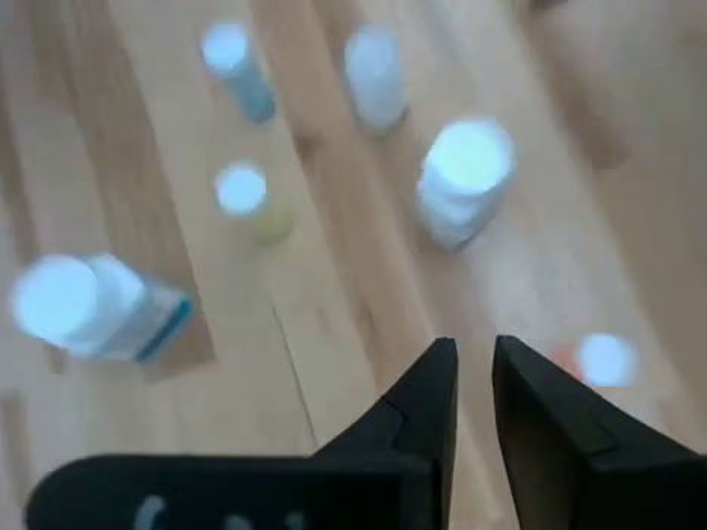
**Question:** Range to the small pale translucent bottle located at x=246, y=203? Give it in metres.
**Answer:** 0.261 metres.

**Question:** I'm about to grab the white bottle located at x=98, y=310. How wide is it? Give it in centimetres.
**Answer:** 5.0 centimetres.

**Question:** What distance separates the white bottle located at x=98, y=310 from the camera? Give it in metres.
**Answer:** 0.230 metres.

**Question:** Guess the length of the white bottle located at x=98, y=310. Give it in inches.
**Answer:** 3.3 inches.

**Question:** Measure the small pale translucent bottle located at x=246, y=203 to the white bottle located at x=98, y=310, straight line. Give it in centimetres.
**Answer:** 8.6 centimetres.

